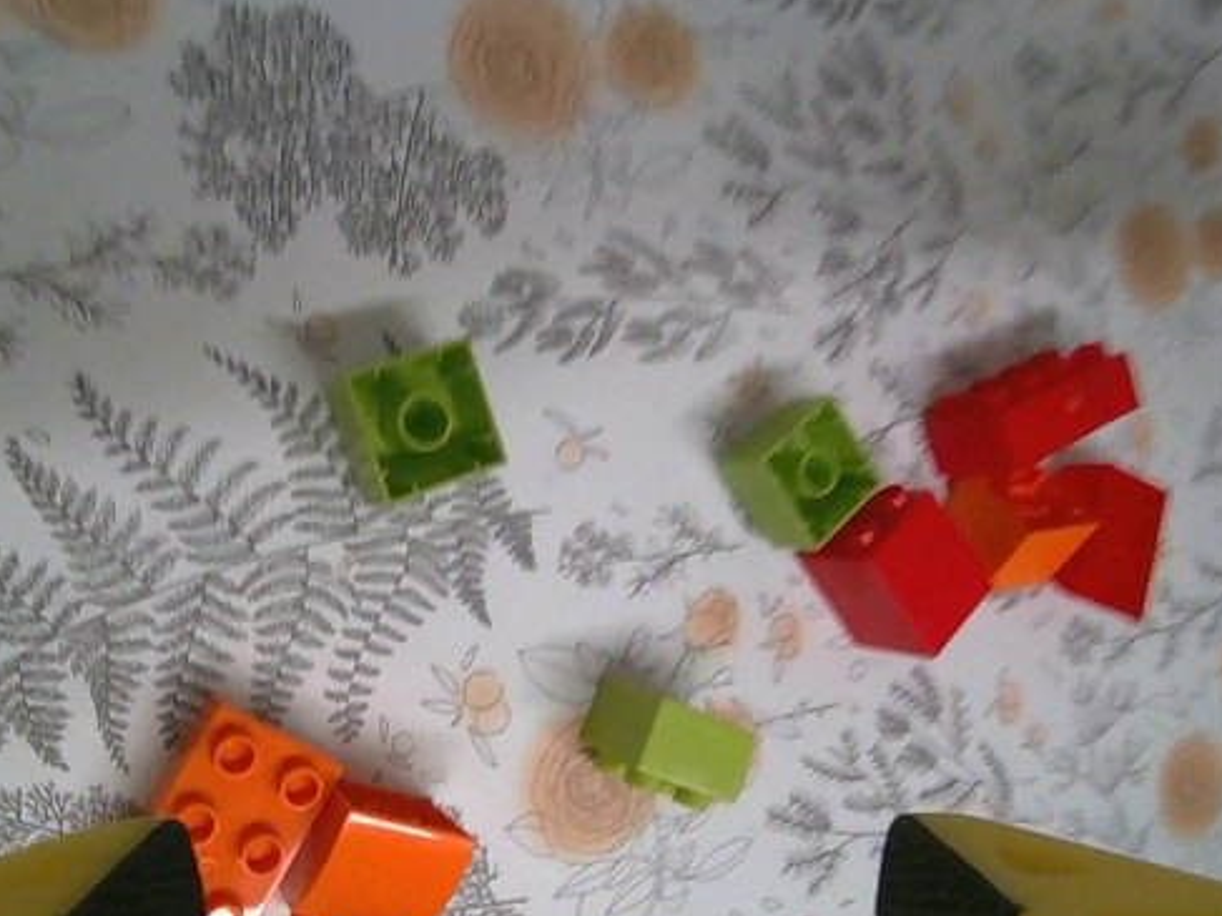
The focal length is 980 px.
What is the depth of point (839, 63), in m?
0.303
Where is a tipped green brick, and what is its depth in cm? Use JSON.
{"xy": [668, 741], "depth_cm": 24.0}
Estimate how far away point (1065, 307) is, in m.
0.344
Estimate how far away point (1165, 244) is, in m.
0.367
